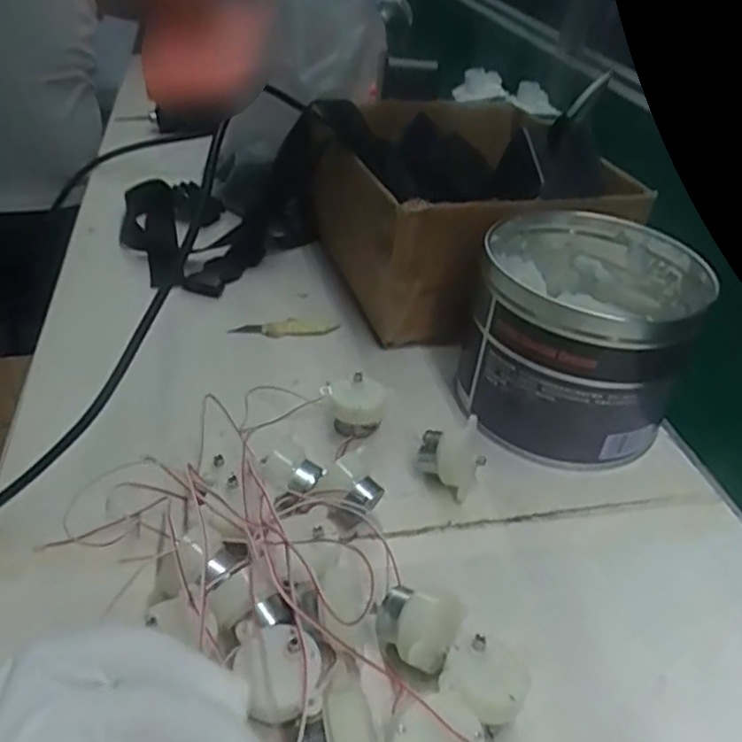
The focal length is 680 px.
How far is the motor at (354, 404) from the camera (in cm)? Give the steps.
Opposite edges: (357, 370), (357, 437)
True span ≈ 3.9 cm
Span in the image = 437 − 370 = 67 px
Depth = focal length × true span ÷ span in the image = 680 × 3.9 ÷ 67 = 39.6 cm
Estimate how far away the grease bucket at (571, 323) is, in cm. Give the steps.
Opposite edges: (626, 219), (532, 457)
True span ≈ 15.6 cm
Span in the image = √((626 − 532)² + (457 − 219)²) = 256 px
Depth = focal length × true span ÷ span in the image = 680 × 15.6 ÷ 256 = 41.4 cm
